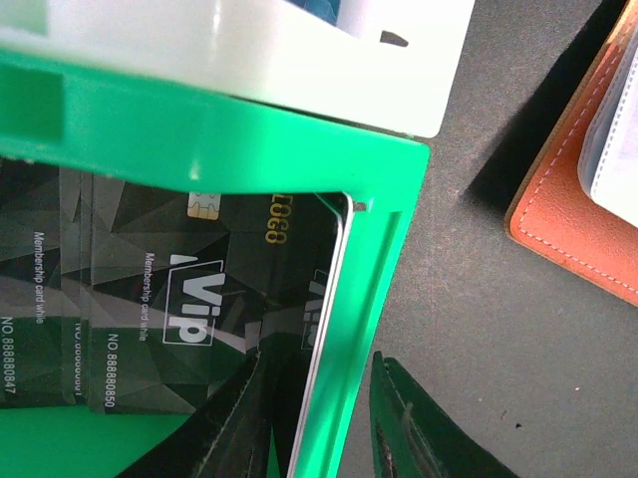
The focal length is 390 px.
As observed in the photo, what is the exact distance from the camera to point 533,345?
147 mm

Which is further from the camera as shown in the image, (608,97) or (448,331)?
(448,331)

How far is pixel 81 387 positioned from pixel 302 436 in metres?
0.085

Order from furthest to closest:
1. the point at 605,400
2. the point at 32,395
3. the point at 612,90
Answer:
the point at 605,400
the point at 32,395
the point at 612,90

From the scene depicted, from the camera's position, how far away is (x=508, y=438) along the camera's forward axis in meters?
0.162

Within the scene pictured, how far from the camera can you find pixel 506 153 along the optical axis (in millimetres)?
123

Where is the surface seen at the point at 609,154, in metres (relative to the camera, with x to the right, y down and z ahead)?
(0.073, -0.022, 0.098)

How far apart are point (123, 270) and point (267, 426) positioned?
65mm

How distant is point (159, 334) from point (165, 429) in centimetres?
3.3

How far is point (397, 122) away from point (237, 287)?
0.073 metres

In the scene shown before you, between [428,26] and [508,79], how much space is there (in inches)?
2.20

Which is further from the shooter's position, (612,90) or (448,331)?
(448,331)

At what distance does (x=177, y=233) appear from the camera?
0.116m

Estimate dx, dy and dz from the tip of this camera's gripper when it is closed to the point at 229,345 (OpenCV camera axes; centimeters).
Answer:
(-3.0, 0.1, 3.4)

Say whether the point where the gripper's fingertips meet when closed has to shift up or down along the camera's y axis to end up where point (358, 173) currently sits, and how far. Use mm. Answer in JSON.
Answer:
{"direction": "up", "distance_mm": 45}

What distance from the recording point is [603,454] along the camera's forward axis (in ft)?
0.550

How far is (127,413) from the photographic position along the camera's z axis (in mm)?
133

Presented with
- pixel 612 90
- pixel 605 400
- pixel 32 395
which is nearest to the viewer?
pixel 612 90

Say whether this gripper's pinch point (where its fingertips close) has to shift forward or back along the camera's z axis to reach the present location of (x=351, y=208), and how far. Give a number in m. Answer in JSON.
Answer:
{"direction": "back", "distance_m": 0.020}

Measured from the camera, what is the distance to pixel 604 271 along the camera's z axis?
0.395ft

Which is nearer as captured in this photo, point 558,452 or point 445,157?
point 445,157

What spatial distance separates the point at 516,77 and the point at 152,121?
112 mm

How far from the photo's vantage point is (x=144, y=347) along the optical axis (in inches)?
4.98

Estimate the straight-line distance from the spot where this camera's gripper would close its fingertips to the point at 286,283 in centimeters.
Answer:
2.6

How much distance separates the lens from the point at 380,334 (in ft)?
0.466

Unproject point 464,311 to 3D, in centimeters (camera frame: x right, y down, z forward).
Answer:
(5.2, 2.5, 14.1)

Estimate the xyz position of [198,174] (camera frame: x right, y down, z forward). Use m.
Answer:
(-0.014, -0.008, 0.046)
